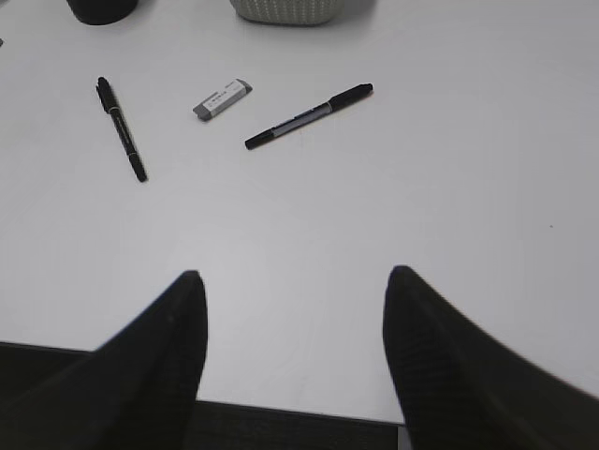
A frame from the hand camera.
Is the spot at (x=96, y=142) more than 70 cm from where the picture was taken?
No.
